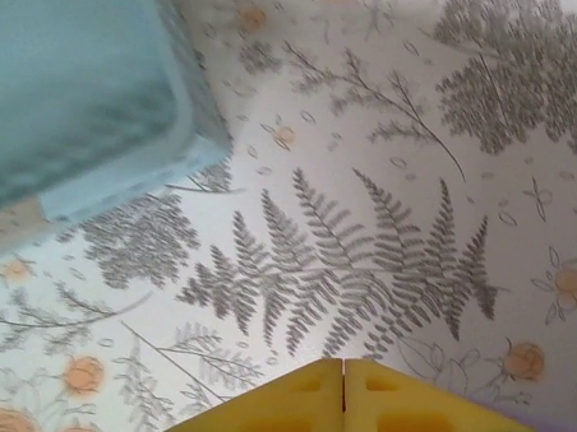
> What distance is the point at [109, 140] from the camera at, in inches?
around 11 in
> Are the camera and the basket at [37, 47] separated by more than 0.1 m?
yep
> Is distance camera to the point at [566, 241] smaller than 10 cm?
nope
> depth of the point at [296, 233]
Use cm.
around 25 cm
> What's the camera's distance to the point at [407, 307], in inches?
around 9 in
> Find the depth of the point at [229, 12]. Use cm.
around 26 cm
